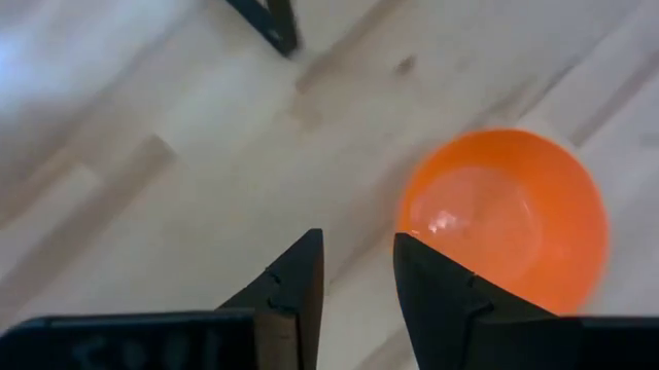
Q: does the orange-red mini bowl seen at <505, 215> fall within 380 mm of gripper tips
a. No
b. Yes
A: b. Yes
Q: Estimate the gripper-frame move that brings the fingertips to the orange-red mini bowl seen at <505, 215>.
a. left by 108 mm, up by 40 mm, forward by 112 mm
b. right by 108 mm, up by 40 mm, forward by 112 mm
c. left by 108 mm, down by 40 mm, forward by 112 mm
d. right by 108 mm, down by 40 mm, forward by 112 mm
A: d. right by 108 mm, down by 40 mm, forward by 112 mm
